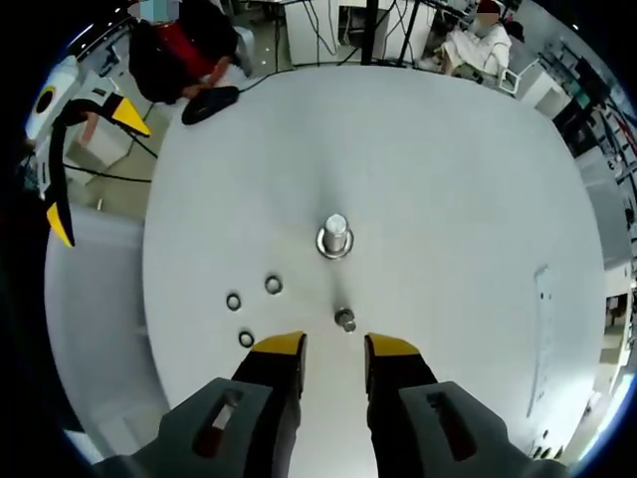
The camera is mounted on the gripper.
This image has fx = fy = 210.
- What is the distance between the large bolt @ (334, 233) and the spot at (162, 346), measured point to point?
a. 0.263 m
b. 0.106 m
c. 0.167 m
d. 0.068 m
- a
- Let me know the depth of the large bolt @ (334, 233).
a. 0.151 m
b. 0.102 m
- a
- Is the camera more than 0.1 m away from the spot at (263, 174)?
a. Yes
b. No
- a
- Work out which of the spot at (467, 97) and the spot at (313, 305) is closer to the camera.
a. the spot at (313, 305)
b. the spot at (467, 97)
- a
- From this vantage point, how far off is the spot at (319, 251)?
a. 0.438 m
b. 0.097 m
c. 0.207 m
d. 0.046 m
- c
